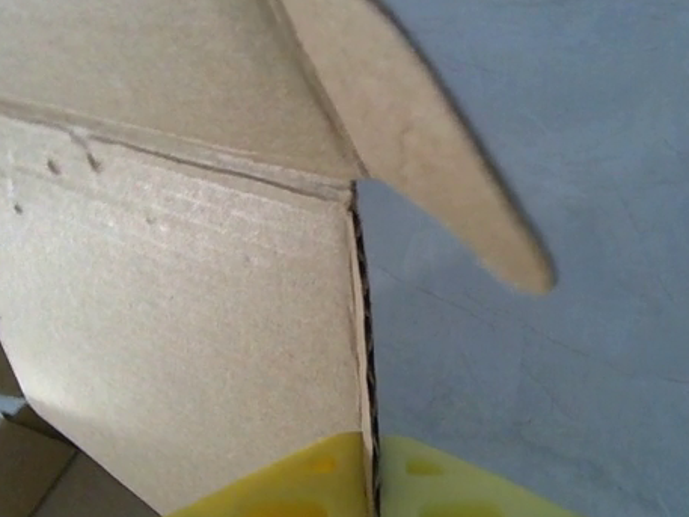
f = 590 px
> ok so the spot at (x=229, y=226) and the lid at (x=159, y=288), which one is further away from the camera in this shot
The lid at (x=159, y=288) is further.
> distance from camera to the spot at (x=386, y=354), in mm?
256 mm, roughly.
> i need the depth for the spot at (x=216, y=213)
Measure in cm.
Maybe 10.3 cm.
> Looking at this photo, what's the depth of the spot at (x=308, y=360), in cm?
That's 10.6 cm.
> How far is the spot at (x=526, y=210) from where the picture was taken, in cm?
It's roughly 26.7 cm from the lens.
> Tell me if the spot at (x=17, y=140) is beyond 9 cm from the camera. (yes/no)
Yes.
